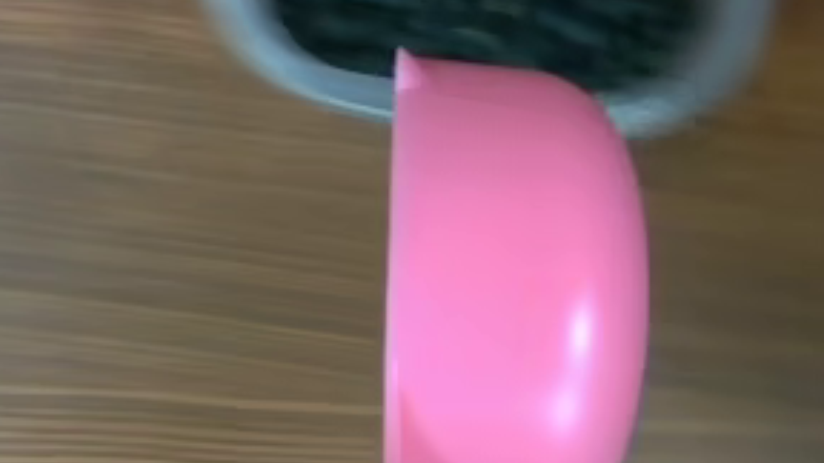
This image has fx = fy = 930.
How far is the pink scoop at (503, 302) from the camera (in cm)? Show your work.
Real size ≈ 3.3 cm
Endpoints: (390, 299), (644, 306)
Size in pixels = sqrt((644 - 390)^2 + (306 - 299)^2) = 254 px
Depth = focal length * real size / size in pixels = 930 * 3.3 / 254 = 12.1 cm
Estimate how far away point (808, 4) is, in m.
0.354
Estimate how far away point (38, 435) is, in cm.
32.8
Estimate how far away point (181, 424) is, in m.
0.335
